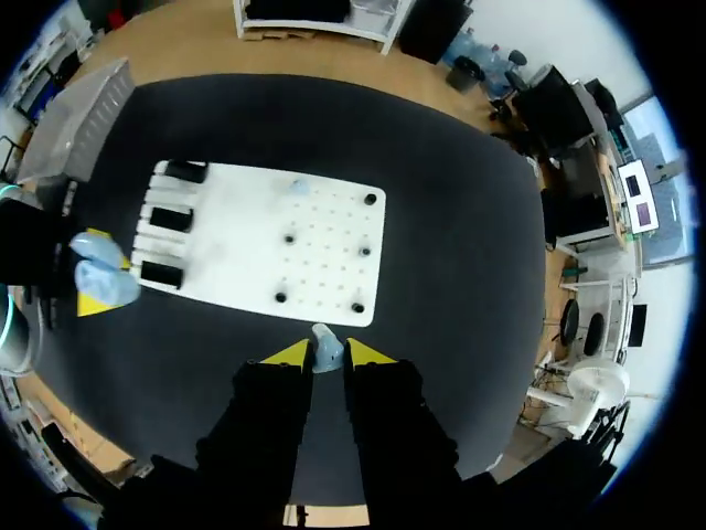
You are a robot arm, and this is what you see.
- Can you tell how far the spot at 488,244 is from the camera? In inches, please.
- Looks like 11.5 inches.
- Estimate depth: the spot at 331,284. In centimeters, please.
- Roughly 24.4 centimeters.
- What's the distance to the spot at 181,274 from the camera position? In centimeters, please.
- The spot at 181,274 sits about 20.2 centimeters away.
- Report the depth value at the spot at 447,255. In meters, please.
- Roughly 0.276 meters from the viewpoint.
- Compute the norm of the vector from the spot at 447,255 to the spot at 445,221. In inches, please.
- Just about 1.8 inches.
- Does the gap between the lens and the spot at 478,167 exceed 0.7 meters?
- No.
